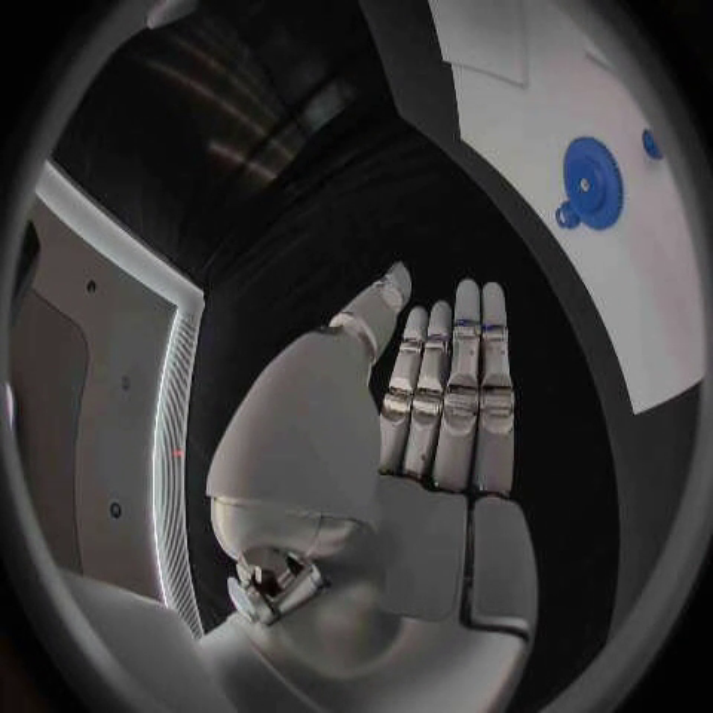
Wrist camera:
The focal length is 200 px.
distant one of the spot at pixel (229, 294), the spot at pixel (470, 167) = the spot at pixel (229, 294)
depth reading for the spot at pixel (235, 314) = 121 centimeters
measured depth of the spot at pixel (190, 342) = 132 centimeters
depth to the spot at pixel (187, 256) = 123 centimeters
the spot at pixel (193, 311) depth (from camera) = 137 centimeters
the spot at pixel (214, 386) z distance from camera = 116 centimeters
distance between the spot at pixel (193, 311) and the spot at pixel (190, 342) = 22 centimeters
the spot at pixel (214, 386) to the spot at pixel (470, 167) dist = 155 centimeters
